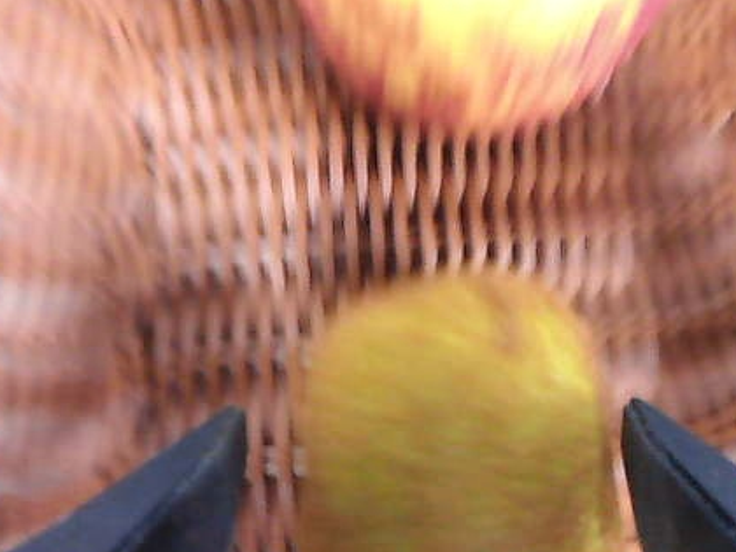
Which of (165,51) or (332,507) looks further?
(165,51)

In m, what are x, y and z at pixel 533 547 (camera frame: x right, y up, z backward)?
(0.024, -0.039, -0.116)

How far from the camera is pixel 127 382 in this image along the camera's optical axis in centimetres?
16.5

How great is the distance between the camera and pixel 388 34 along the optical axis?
12.8 cm

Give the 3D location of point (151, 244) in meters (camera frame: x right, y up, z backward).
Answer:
(-0.045, 0.007, -0.172)

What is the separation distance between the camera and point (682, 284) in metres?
0.171

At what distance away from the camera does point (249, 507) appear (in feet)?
0.545

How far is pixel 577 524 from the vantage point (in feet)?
0.387

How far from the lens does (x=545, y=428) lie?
11.9 centimetres

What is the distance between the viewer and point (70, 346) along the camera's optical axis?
153 millimetres

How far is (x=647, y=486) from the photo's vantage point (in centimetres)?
10.8

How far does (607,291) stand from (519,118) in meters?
0.051

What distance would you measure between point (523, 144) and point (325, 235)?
4.9 centimetres

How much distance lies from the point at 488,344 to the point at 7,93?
97 mm

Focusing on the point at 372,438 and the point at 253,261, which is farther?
the point at 253,261

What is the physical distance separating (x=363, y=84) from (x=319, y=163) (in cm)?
3.4

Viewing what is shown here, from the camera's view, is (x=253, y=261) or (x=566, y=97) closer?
(x=566, y=97)
